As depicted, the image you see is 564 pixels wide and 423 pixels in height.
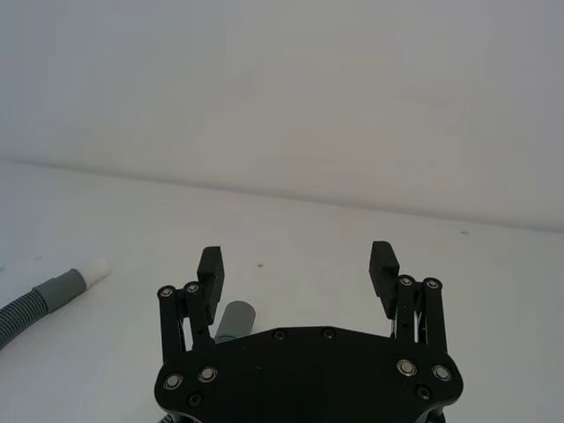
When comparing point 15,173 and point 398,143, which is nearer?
point 398,143

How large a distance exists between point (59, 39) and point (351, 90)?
395mm

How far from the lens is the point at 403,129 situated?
42.1 cm

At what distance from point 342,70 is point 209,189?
0.26 meters

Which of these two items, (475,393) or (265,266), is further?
(265,266)

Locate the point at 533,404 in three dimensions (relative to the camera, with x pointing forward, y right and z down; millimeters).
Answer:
(272, 198, 153)

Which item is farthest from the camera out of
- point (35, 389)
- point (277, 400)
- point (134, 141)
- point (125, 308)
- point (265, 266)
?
point (134, 141)

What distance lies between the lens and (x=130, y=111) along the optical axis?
0.50m

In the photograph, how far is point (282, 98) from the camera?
0.43 m

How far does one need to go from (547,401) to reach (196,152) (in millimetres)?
474

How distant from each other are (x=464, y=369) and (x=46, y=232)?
493mm

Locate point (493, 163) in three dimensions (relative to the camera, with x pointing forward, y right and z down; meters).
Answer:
(0.425, 0.260, -0.059)

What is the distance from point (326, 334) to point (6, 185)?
1.977ft

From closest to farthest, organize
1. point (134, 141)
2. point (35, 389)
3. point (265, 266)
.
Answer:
1. point (35, 389)
2. point (265, 266)
3. point (134, 141)

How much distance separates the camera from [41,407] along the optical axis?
10.25 inches

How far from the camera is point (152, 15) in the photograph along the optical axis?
413mm

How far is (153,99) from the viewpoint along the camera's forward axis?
0.47 meters

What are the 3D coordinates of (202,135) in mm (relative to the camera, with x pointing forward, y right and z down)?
(487, -115, -107)

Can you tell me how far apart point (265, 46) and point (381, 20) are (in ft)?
0.43

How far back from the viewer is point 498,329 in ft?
1.10

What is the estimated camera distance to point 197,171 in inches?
20.70

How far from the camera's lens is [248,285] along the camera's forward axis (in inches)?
14.76

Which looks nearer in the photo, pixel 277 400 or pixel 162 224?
pixel 277 400
